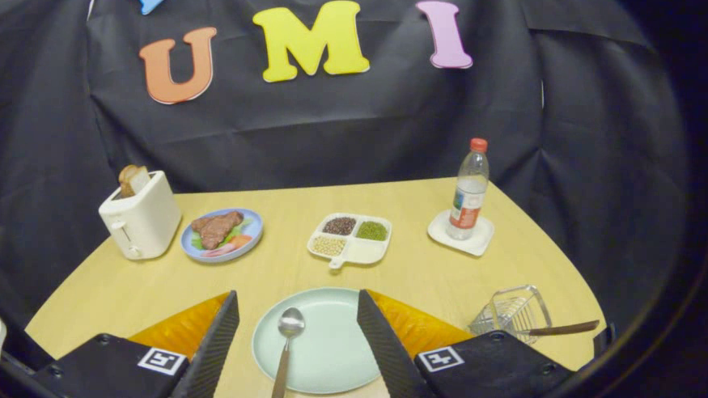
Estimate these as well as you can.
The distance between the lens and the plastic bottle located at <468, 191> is 470 mm.
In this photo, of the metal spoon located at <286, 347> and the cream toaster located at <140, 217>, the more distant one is the cream toaster.
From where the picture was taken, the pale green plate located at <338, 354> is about 291 mm away.
